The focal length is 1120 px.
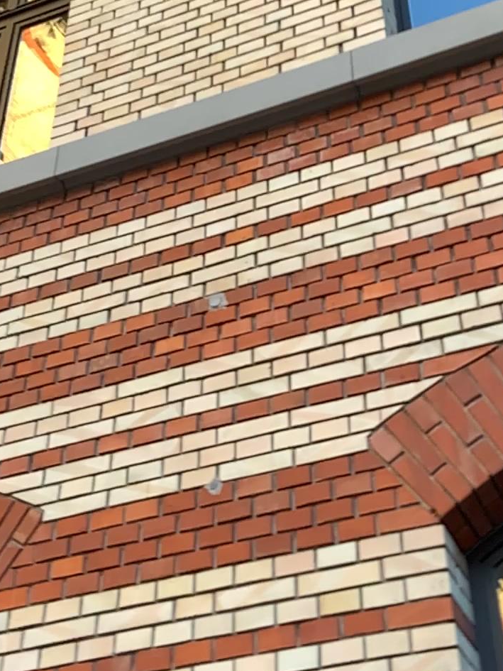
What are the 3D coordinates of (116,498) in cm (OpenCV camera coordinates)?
(-44, 53, 367)

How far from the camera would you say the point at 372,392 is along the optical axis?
11.5ft

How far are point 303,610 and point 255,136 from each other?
2.00 meters

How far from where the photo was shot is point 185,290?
13.4ft

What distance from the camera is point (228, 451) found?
361cm

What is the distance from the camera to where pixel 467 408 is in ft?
11.0

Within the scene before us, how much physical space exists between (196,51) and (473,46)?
1.30 meters

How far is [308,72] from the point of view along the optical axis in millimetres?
4389

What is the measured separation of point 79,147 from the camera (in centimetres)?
478

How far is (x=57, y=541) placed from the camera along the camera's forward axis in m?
3.66

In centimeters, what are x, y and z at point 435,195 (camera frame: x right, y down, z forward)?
(64, -49, 388)

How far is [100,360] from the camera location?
4.07m

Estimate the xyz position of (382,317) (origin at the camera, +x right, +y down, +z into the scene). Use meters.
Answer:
(0.43, -0.06, 3.65)

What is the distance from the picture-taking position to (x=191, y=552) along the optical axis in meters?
3.44
